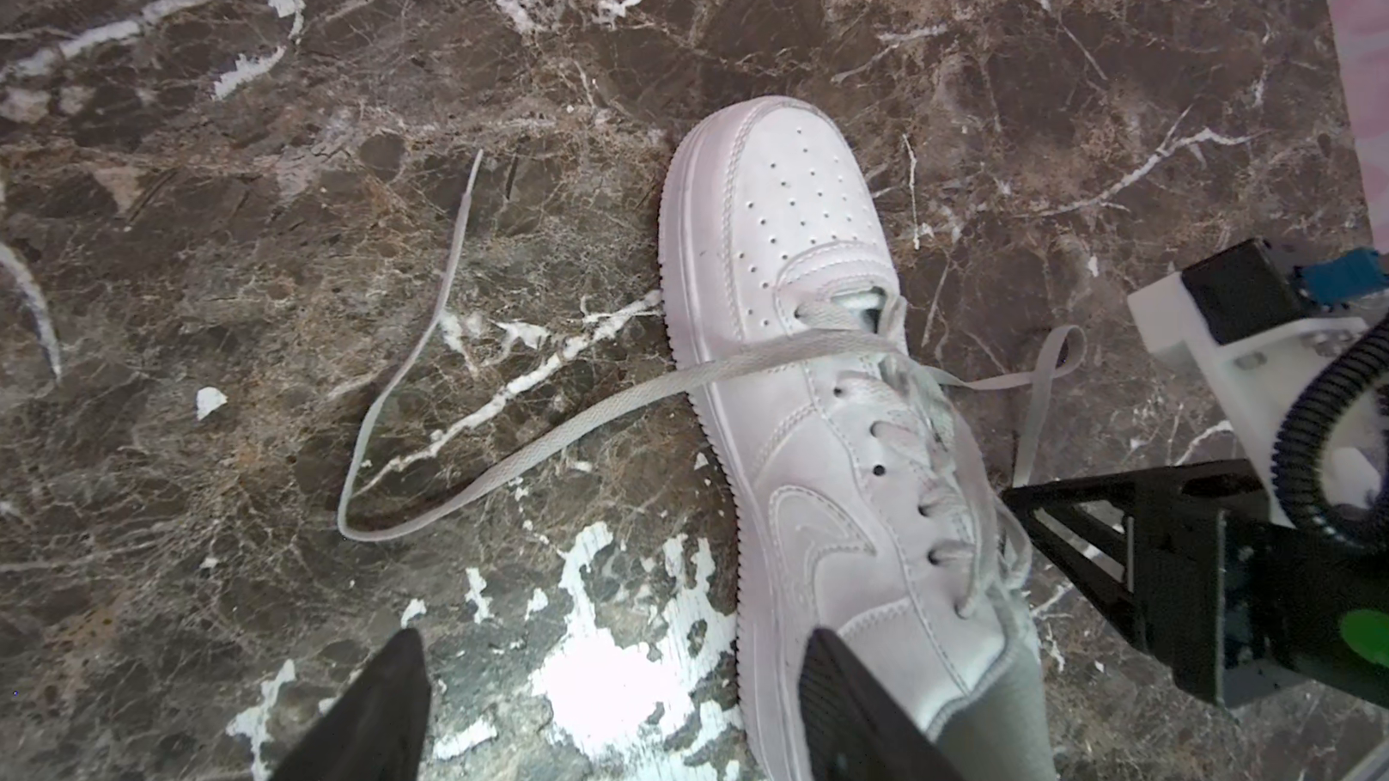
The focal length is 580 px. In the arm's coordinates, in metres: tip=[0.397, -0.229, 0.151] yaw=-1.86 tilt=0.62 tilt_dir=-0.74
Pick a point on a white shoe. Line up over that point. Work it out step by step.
White shoe: at (875, 523)
Spot straight below the gripper: (496, 500)
Offset right in the image ≈ 0.105 m
Offset up in the image ≈ 0.003 m
Image right, in the arm's axes = (cos(yaw), sin(yaw)) = (cos(-1.86), sin(-1.86)) = (-0.285, -0.958)
Image up, in the arm's axes = (-sin(yaw), cos(yaw)) = (0.958, -0.285)
Move = offset right × image right + offset up × image up = 0.105 × (-0.285, -0.958) + 0.003 × (0.958, -0.285) = (-0.027, -0.101) m
Goal = tip + move = (0.397, -0.229) + (-0.027, -0.101) = (0.370, -0.330) m
Distance to move = √((-0.027)² + (-0.101)²) = 0.105 m
Lined up to begin with (within 0.02 m)? 0.105 ≥ 0.02, so no
